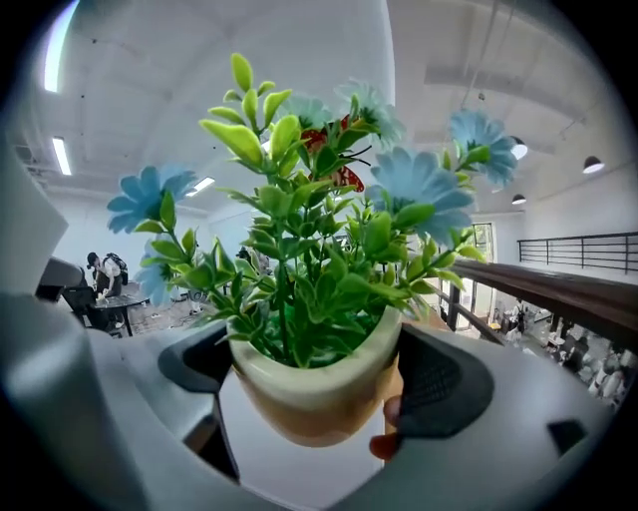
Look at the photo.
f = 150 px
What is the depth value of the spot at (x=259, y=124)? Report lengths in m.

The distance between the lens and the spot at (x=259, y=124) is 2.37 meters.

